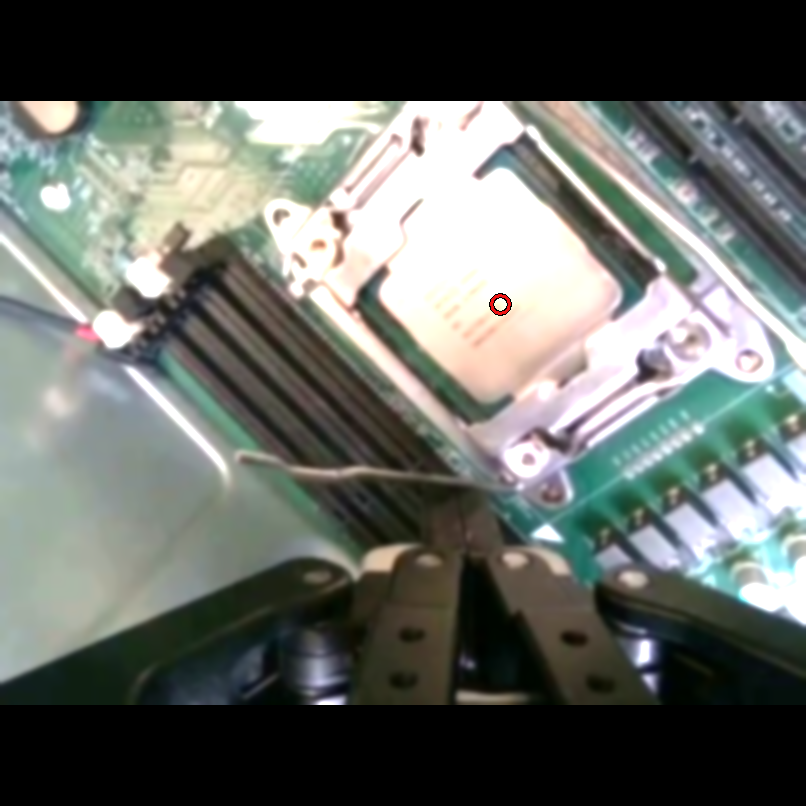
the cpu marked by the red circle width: 4.3cm
